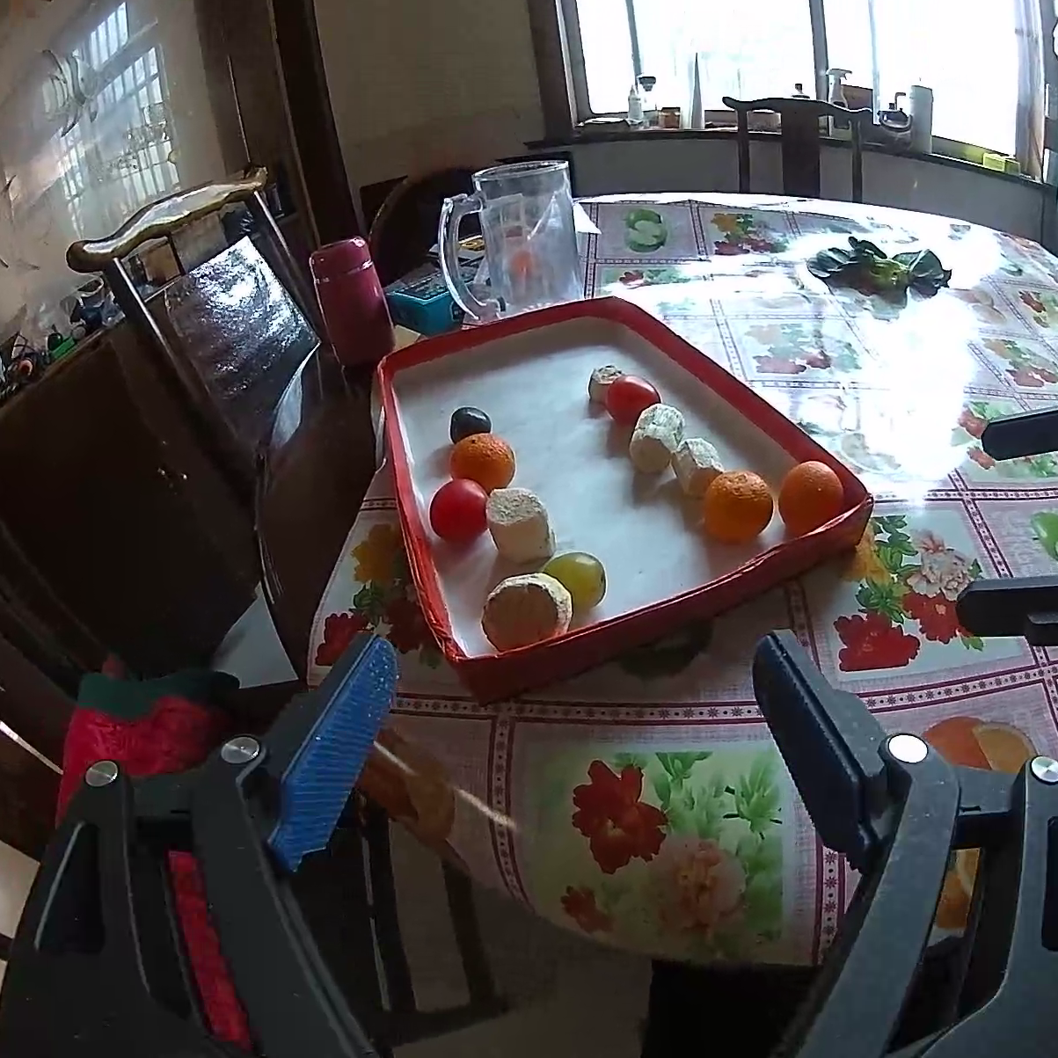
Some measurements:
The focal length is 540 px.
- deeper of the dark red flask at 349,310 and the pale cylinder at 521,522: The dark red flask.
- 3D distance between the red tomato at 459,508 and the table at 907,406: 31.0 centimeters.
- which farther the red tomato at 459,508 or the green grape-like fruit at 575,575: The red tomato.
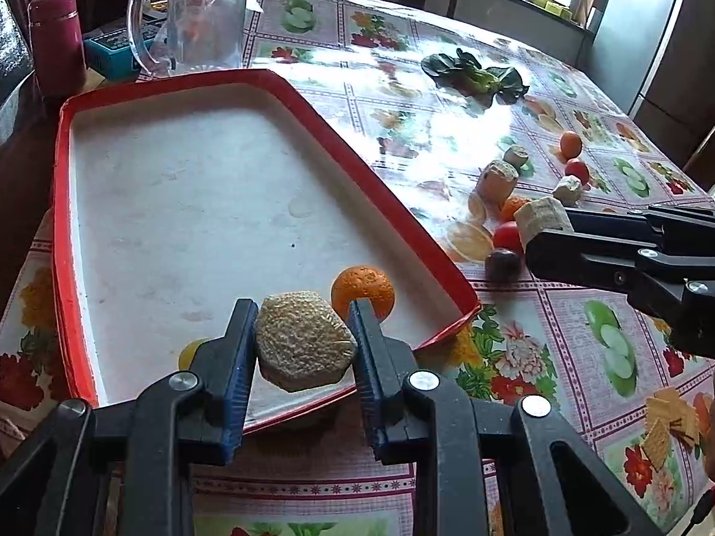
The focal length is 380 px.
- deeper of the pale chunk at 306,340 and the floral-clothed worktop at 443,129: The floral-clothed worktop.
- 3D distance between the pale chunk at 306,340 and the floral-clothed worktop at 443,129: 34.9 centimeters.
